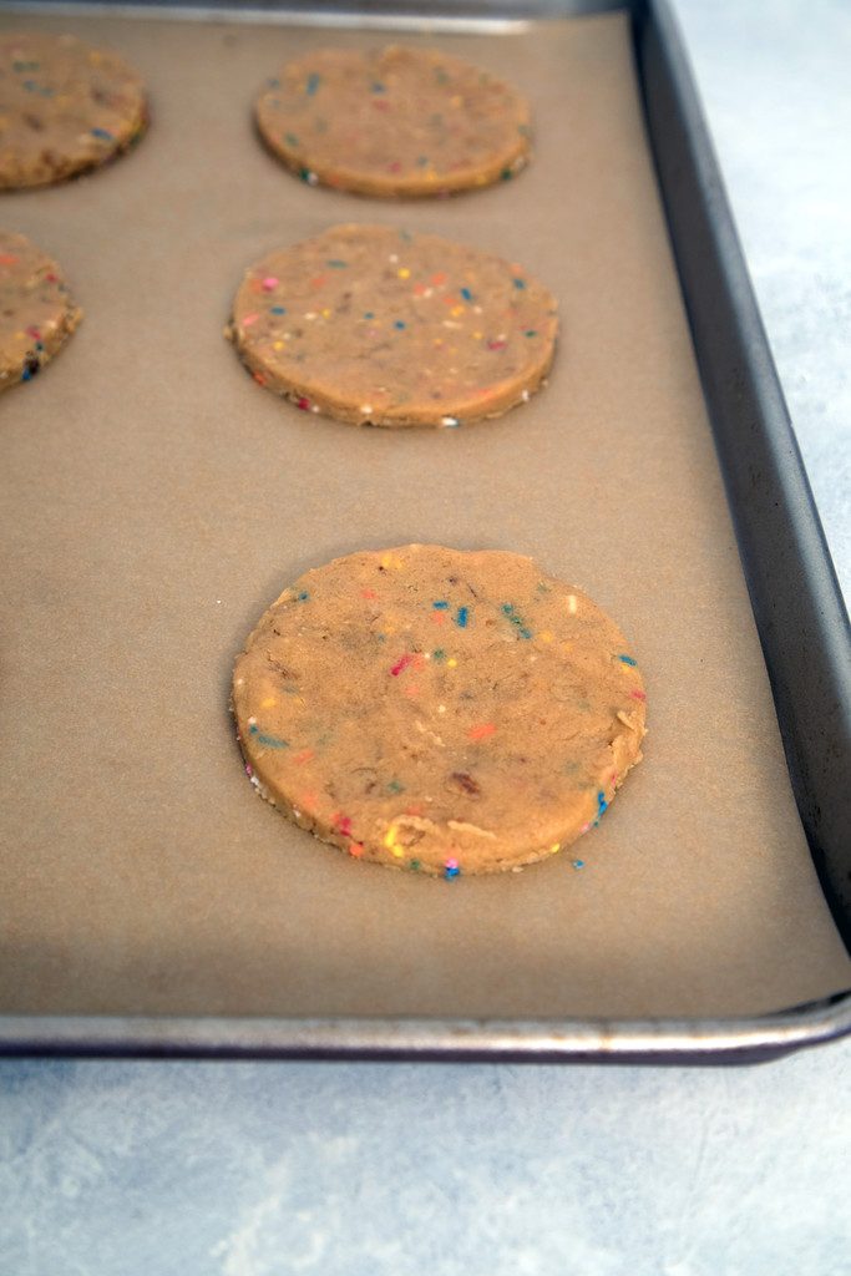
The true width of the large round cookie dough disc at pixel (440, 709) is 7.5 cm.
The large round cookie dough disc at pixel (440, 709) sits 36.7 cm from the camera.
